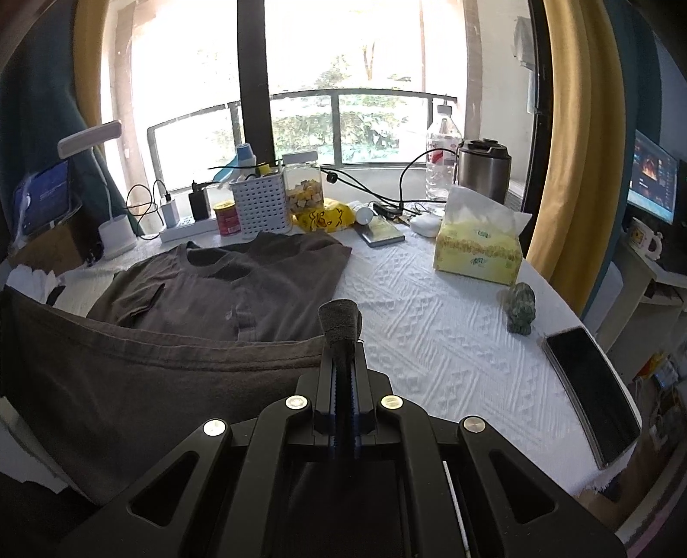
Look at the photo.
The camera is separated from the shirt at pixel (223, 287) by 352mm.
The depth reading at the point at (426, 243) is 413mm.
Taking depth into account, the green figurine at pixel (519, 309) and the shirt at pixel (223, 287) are 371mm apart.
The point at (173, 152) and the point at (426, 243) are 2169mm apart.
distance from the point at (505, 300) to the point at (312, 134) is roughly 1931mm
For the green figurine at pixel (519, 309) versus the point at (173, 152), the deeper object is the point at (173, 152).
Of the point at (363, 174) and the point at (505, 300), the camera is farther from the point at (363, 174).
